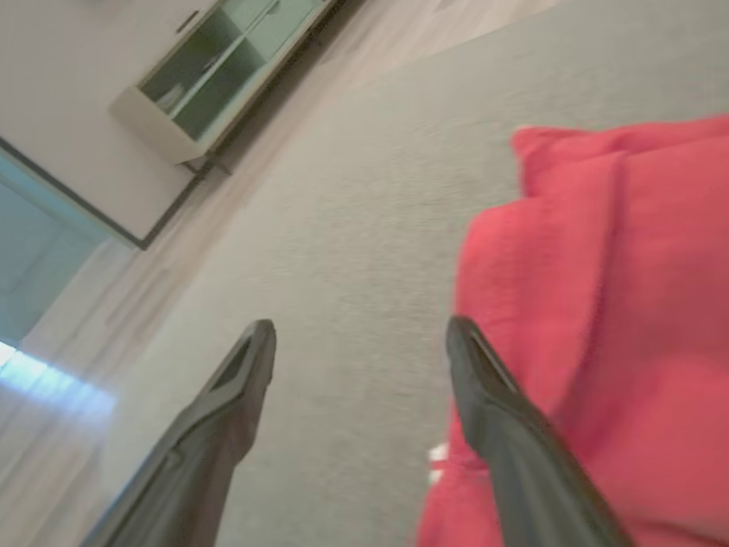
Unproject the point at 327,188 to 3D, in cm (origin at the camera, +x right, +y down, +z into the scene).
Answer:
(-2.9, -6.7, 34.4)

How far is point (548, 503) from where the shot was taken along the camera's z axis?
0.200 feet

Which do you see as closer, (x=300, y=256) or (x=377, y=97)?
(x=300, y=256)

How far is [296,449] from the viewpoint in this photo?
200 millimetres

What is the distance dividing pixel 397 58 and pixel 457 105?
1406mm

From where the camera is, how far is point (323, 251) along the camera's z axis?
28.4 cm

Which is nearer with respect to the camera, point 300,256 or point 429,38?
point 300,256

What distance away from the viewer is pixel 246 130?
2237mm

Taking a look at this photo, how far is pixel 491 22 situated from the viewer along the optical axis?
1.266 m

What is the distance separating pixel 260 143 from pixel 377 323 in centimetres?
191.1

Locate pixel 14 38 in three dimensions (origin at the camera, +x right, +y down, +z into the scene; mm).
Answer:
(-1350, -909, 1603)

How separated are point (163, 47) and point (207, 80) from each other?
291 millimetres

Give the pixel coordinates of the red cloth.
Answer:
(708, 314)

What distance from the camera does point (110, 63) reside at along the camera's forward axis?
183.1 cm

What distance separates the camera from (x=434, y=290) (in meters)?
0.197

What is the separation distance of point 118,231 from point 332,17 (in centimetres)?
175.6

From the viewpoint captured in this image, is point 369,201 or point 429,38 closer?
point 369,201

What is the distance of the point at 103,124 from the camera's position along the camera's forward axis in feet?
6.036
